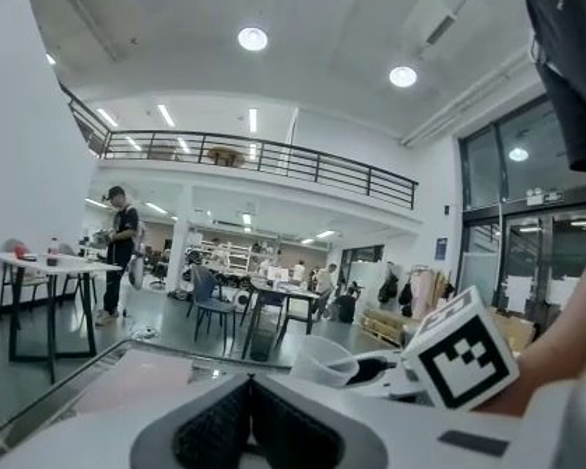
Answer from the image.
Question: How distant is pixel column 115, row 109 from pixel column 367, row 133 in feet? A rough figure will do. Answer in JSON.
Answer: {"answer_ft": 26}

Question: Find which of pixel column 298, row 296 and pixel column 115, row 109 lies farther from the camera. Answer in JSON.
Answer: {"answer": "pixel column 115, row 109"}

Question: How far does the camera sit from pixel column 392, row 226 in feet? A rough figure will do. Answer in JSON.
Answer: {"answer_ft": 16}

Question: How far does pixel column 431, row 172 lie from the point of view of this shot in feet? A rough figure will do. Answer in JSON.
Answer: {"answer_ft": 16}

Question: Do you think pixel column 358, row 237 or pixel column 221, row 181 is closer to the camera? Answer in JSON.
Answer: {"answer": "pixel column 221, row 181"}

Question: Pixel column 298, row 296 from pixel column 358, row 237, distance in feet? A rough figure will do. Answer in JSON.
Answer: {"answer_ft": 16}

Question: From pixel column 392, row 226, how far is pixel column 221, row 181 in feet? A rough figure will do. Answer in JSON.
Answer: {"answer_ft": 13}

Question: Depth estimate for pixel column 367, row 133, please. I need it in feet. A rough figure will do. Answer in JSON.
Answer: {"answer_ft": 18}

